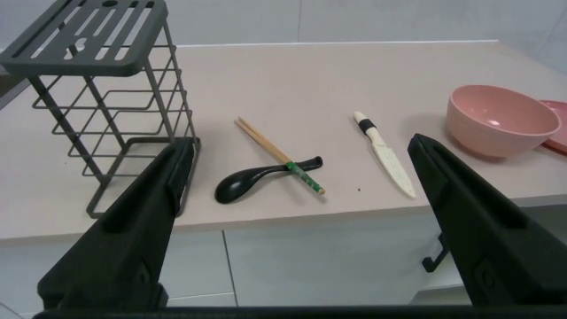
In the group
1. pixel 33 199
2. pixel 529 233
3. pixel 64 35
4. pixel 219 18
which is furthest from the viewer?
pixel 219 18

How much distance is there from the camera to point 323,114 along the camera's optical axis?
552mm

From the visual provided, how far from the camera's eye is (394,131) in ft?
1.681

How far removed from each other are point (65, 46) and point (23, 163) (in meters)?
0.287

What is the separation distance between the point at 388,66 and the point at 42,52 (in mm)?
691

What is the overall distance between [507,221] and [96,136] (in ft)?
1.801

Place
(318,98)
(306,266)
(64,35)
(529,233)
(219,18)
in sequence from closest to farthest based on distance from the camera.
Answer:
(529,233)
(64,35)
(306,266)
(318,98)
(219,18)

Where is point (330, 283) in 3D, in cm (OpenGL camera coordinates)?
(9.3, -22.8, -54.3)

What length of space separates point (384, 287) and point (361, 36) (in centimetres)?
67.0

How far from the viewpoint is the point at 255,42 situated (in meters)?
0.821

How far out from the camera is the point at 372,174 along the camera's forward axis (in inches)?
16.96

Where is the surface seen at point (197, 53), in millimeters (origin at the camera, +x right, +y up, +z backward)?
(-222, 287, -768)

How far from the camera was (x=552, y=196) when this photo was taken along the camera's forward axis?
0.406m

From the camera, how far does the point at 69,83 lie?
1.988 feet

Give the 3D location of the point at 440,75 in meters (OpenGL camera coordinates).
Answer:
(0.386, 0.207, -0.692)

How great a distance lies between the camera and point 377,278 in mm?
553

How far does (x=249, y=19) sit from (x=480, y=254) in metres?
0.817

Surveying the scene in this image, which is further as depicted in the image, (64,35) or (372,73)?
(372,73)

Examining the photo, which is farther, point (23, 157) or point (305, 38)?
point (305, 38)

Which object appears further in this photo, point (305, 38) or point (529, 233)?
point (305, 38)

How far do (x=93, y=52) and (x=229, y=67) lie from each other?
1.539 ft

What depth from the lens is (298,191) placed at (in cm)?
39.9

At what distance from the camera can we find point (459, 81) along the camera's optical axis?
2.193 ft
